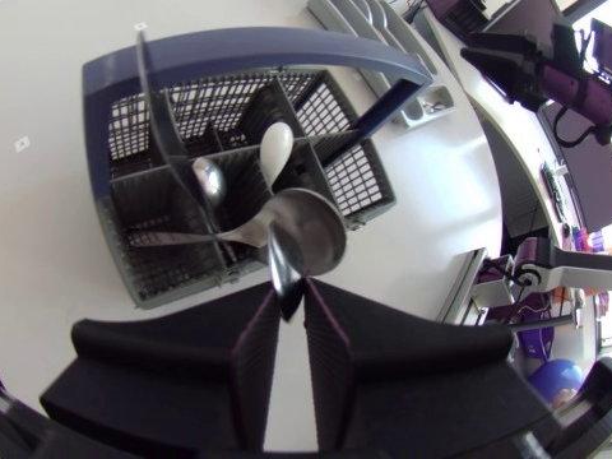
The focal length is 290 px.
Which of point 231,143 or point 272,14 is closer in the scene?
point 231,143

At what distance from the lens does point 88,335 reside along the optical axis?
0.120 feet

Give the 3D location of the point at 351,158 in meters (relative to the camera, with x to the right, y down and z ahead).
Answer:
(0.045, -0.070, 0.278)

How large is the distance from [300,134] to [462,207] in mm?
443

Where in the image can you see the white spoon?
(276, 143)

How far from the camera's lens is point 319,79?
250mm

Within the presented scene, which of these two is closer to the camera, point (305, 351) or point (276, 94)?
point (276, 94)

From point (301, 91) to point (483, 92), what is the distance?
3.473ft

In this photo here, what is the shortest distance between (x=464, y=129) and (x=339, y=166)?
1.871ft

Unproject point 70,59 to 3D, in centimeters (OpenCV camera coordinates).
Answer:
(-29.9, -21.1, 22.7)

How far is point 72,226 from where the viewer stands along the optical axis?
0.685 feet

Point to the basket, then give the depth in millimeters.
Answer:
[170,274], 239 millimeters

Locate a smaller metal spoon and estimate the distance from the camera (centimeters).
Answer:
(208,180), 17.3 centimeters

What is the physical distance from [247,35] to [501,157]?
232.6cm

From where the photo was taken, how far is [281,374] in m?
0.276

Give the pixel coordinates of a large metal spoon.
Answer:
(306, 236)

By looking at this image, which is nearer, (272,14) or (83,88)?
(83,88)

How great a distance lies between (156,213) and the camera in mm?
220

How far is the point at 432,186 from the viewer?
0.489 m

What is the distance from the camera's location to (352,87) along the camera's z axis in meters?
0.452

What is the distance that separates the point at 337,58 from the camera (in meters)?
0.109
